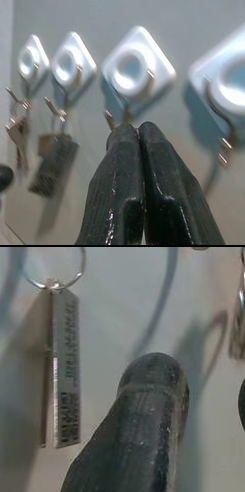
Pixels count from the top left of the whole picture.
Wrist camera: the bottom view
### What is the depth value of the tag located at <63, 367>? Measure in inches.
Estimated at 5.1 in.

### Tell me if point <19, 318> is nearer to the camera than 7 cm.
no

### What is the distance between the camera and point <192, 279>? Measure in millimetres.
Roughly 172 mm.

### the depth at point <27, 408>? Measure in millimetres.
Somewhere near 144 mm.

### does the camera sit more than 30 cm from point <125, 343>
no

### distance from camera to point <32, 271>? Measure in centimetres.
It's about 13.4 cm away.

